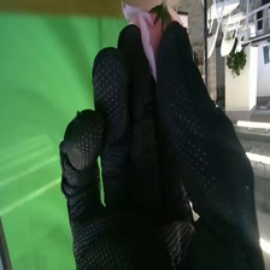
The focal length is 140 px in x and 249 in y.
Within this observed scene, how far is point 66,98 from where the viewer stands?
44.22 inches

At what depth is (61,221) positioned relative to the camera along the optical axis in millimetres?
1109

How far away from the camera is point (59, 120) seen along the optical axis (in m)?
1.091

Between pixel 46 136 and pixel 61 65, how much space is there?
13.15 inches

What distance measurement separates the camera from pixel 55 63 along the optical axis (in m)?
1.049

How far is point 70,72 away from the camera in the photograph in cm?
111.5

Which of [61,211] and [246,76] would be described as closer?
[61,211]

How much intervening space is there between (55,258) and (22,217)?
31.7 centimetres

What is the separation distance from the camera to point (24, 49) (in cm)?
92.7

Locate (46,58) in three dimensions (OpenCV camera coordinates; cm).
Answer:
(-67.2, -31.8, 100.9)

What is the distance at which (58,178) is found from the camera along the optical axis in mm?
1090

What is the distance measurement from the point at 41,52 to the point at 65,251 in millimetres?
911

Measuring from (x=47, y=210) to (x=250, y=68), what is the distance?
206.87 inches

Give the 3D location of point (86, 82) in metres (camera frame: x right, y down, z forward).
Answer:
(-0.439, -0.254, 1.189)

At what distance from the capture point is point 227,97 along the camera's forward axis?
15.016 ft

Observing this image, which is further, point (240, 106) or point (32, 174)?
point (240, 106)

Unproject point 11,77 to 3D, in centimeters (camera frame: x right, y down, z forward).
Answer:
(-81.9, -20.8, 88.6)

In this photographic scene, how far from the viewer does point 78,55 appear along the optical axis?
43.81 inches

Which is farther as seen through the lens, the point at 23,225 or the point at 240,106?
the point at 240,106

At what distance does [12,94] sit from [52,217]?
568 mm

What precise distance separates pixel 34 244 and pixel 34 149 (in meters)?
0.397
